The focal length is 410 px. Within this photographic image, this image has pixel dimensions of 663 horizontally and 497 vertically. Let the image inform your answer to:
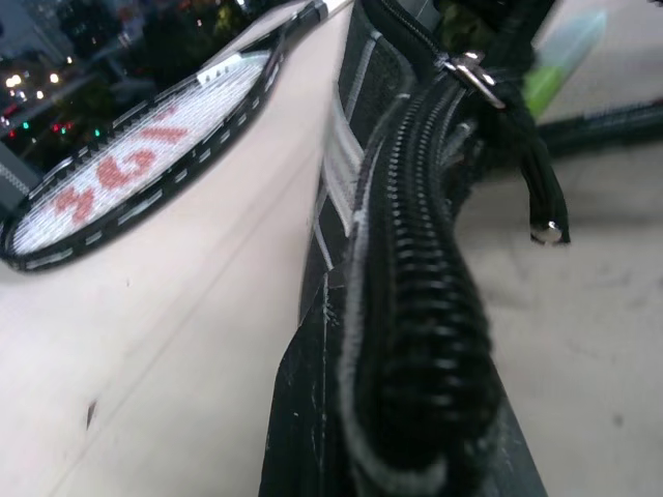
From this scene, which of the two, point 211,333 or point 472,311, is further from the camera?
point 211,333

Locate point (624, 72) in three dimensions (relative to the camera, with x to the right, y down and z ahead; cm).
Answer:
(15.7, -9.6, 21.7)

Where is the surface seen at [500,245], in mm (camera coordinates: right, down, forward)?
(70, -2, 170)

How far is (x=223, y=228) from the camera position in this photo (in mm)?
274

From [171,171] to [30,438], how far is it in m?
0.202

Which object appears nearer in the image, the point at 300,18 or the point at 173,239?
the point at 173,239

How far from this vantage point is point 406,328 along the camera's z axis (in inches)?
2.50

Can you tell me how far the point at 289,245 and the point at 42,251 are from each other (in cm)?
24.0

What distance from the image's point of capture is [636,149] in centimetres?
17.7

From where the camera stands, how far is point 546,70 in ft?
0.765

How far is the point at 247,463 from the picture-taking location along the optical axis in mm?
145

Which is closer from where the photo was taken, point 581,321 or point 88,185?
point 581,321

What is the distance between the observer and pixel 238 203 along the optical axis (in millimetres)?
288

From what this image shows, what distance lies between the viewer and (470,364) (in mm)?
60

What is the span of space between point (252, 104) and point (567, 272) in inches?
12.05

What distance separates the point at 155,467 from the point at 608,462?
0.155m

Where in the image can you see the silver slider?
(472, 71)

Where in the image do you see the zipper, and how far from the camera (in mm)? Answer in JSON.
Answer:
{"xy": [414, 311], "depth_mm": 65}

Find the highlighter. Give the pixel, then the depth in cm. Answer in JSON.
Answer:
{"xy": [565, 46], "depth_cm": 25.0}

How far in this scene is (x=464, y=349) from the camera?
0.061m
